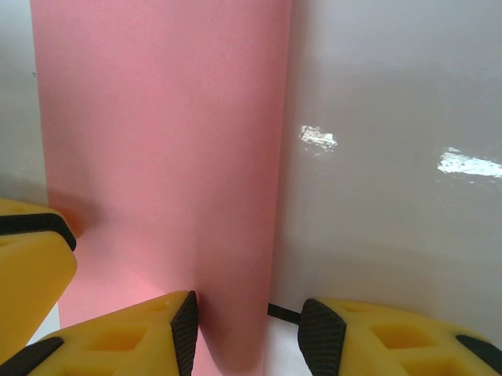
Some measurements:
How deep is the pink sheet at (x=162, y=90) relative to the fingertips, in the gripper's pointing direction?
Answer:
About 1.7 centimeters.
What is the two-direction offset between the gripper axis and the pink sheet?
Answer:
Left 2.5 centimeters; up 6.0 centimeters.
